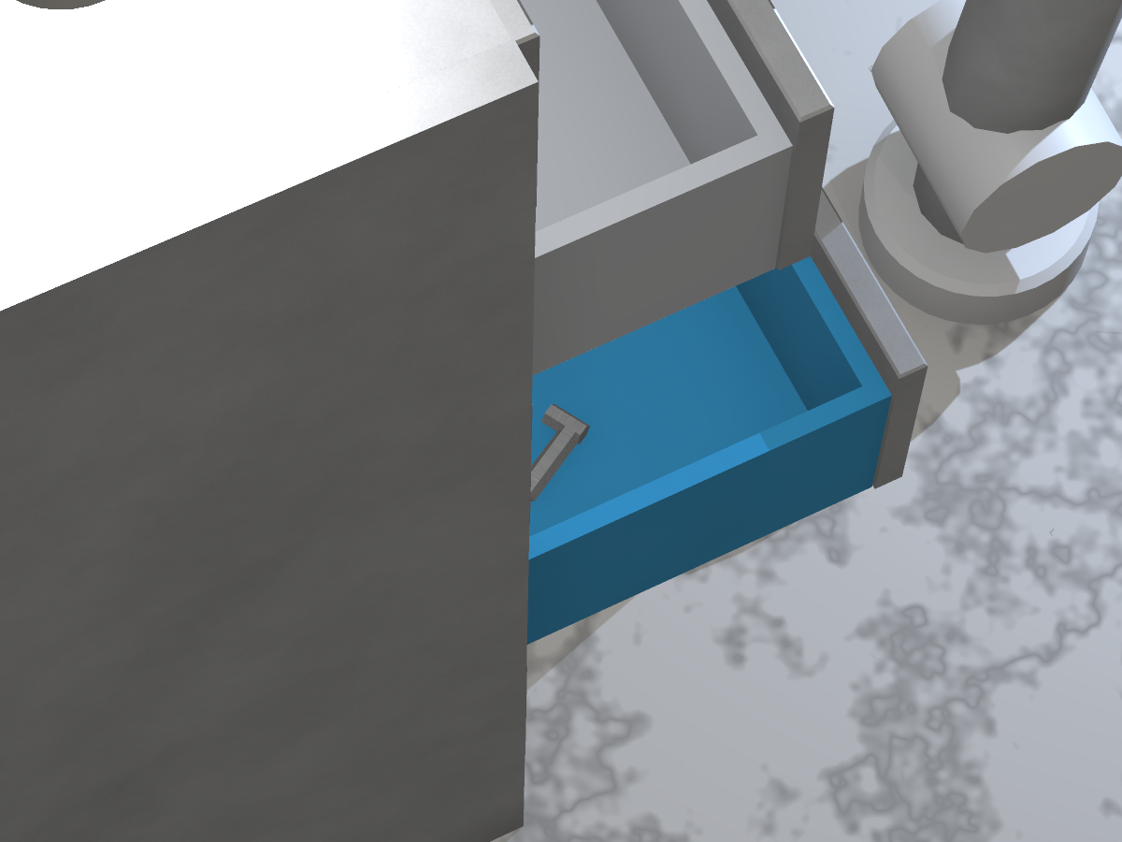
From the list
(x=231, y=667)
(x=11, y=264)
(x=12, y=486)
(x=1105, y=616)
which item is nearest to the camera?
(x=11, y=264)

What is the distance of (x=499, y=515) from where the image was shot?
4.210 feet

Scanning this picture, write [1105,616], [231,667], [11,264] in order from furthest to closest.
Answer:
[1105,616] > [231,667] > [11,264]

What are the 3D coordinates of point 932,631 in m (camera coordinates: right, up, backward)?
(0.155, -0.088, -1.624)

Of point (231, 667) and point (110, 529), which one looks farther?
point (231, 667)

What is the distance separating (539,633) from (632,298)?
0.849 feet

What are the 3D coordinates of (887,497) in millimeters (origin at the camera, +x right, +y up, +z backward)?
(139, -32, -1650)

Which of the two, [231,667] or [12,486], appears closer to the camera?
[12,486]

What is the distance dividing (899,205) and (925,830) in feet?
0.892

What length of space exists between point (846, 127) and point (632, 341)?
24.2 cm

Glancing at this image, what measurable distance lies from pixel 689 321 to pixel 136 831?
1.026 feet

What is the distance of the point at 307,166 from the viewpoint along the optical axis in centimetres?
102.1

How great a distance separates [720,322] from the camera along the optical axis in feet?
5.023

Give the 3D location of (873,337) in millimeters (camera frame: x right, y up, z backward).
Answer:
(114, 31, -1421)

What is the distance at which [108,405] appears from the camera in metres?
1.078

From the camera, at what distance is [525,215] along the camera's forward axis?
1.098 m

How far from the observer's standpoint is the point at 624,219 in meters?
1.190

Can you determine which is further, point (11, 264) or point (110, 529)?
point (110, 529)

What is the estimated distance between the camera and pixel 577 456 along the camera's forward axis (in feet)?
4.941

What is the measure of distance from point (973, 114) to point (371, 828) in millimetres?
377

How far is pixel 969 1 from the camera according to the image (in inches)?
60.95

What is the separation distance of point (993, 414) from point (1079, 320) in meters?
0.060

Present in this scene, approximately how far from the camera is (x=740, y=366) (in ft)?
4.997
